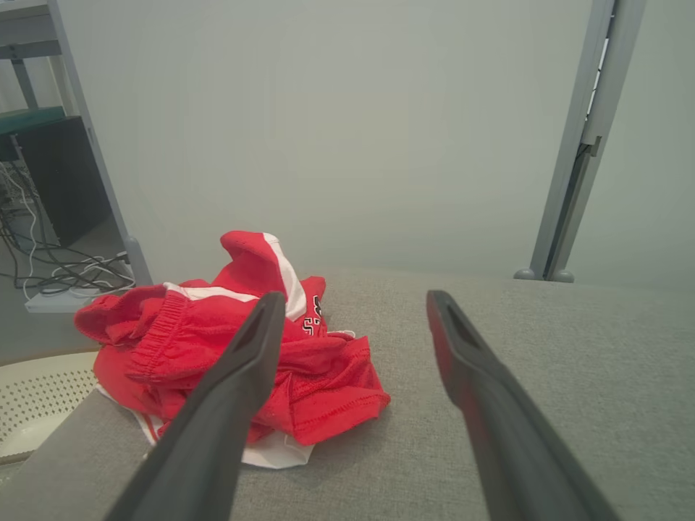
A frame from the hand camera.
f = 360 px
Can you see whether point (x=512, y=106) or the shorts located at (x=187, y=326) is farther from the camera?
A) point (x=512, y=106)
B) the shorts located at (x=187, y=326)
A)
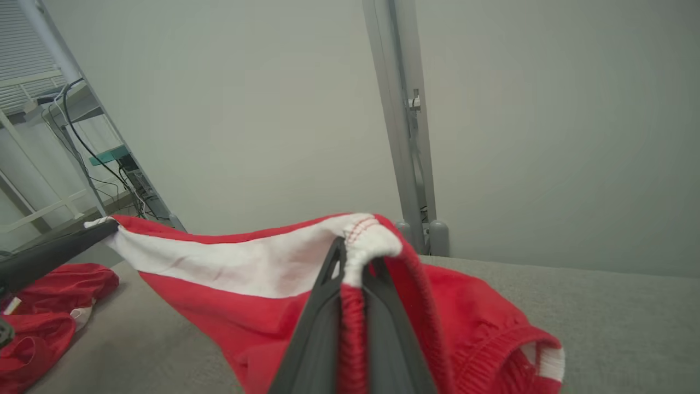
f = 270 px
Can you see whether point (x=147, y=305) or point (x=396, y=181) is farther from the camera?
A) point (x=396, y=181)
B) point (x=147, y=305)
A)
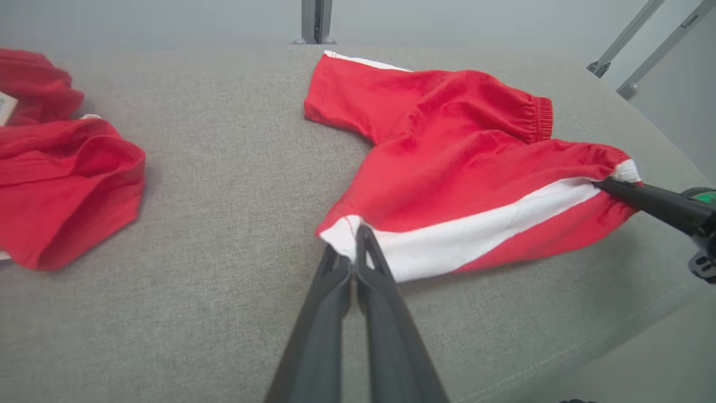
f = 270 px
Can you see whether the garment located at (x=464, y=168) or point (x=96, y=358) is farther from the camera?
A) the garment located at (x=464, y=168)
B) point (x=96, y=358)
A)
